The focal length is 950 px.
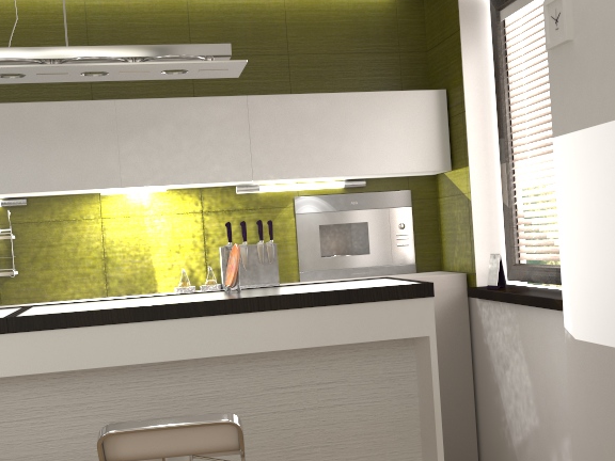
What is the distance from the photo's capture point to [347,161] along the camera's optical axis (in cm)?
491

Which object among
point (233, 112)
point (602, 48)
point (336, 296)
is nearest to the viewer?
point (602, 48)

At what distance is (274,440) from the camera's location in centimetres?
354

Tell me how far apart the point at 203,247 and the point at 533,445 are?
202cm

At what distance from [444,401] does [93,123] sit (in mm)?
2246

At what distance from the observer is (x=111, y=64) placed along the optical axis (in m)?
3.43

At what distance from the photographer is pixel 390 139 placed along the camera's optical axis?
4954 mm

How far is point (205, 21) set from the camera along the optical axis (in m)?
5.13

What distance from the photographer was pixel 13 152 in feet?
15.2

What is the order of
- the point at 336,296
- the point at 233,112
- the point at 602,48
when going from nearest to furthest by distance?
the point at 602,48 → the point at 336,296 → the point at 233,112

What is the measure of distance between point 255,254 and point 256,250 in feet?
0.08

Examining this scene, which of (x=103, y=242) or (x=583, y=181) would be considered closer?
(x=583, y=181)

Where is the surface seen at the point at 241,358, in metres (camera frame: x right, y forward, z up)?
(-0.24, 3.52, -0.47)

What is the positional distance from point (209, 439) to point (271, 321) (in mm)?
718

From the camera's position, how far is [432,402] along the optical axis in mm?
3447

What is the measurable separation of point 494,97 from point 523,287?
3.33 feet

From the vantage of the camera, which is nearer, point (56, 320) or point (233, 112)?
point (56, 320)

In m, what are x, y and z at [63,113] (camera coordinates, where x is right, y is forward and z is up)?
(-1.17, 4.68, 0.56)

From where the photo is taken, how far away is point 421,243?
5.32 metres

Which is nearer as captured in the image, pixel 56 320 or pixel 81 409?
pixel 56 320

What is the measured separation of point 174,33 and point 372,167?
127 centimetres

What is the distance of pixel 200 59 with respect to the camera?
11.7ft

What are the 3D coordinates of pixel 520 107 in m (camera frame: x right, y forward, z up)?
(1.04, 4.59, 0.60)
